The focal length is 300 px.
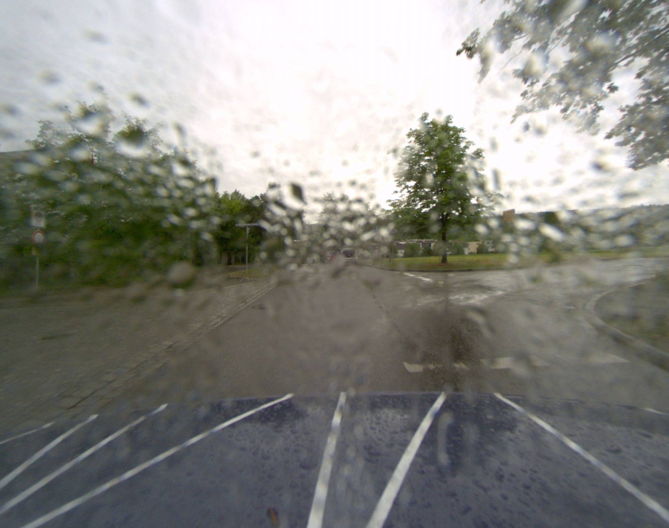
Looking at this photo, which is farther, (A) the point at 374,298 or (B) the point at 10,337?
(A) the point at 374,298

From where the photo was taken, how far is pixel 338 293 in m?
10.4

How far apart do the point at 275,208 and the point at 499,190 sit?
15.8m

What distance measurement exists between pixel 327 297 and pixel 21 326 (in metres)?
7.41

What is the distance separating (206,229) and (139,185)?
207 inches

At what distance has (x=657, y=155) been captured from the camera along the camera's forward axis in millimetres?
3896

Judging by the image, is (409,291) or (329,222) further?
(329,222)

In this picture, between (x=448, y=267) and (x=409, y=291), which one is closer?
(x=409, y=291)

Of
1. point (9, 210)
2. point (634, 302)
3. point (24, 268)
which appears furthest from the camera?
point (9, 210)

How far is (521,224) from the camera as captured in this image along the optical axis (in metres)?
14.6

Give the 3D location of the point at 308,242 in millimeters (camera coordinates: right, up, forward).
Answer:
(-5892, 5318, 70738)

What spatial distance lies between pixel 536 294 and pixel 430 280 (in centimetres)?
430

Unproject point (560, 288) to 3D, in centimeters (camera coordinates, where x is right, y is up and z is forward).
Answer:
(721, -75, 934)

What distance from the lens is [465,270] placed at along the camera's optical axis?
16263mm

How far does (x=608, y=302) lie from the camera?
7123mm

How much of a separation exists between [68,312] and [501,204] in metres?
20.1

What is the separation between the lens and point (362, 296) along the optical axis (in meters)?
9.57

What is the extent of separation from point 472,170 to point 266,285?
13810 mm

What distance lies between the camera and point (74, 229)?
16140 mm

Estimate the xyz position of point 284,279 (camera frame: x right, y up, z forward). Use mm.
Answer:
(-2635, -809, 16190)

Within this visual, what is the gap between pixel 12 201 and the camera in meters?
15.8

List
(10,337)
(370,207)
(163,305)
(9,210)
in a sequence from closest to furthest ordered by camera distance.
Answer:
1. (10,337)
2. (163,305)
3. (9,210)
4. (370,207)

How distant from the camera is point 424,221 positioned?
58.9 feet
